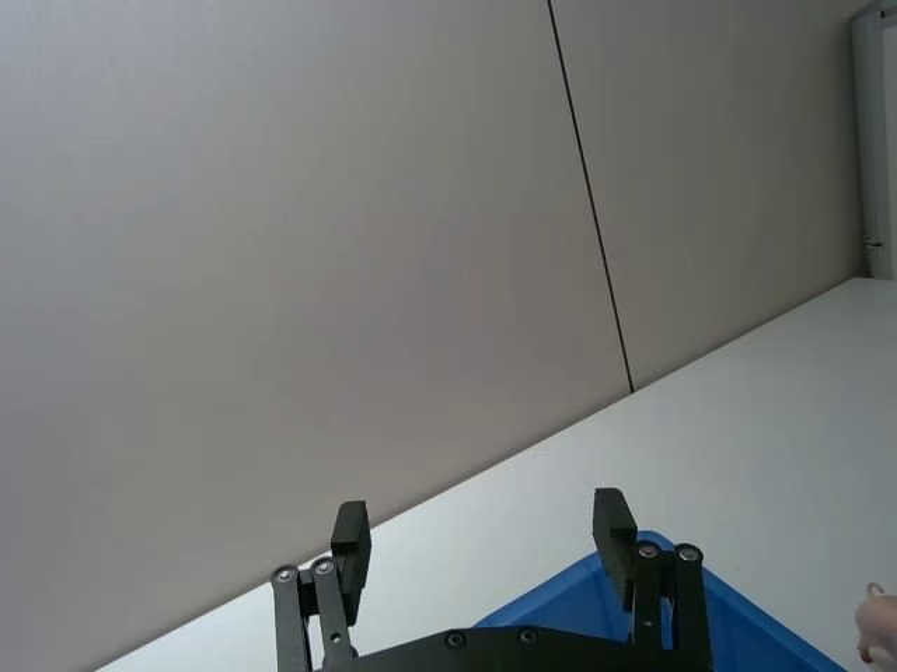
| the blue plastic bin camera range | 34.8 cm |
